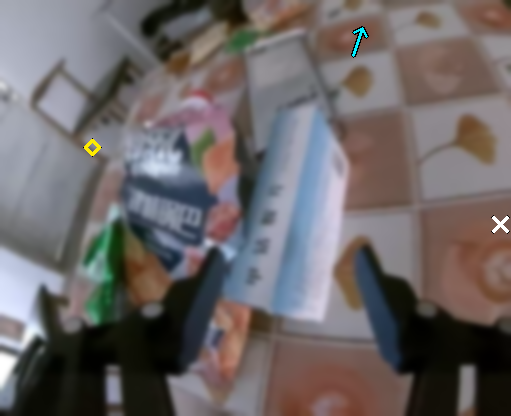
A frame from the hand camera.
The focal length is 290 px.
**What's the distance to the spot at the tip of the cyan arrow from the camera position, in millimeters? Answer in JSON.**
{"answer_mm": 298}

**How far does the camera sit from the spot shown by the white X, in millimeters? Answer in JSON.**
{"answer_mm": 138}

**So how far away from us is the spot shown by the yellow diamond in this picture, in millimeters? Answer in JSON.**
{"answer_mm": 1424}

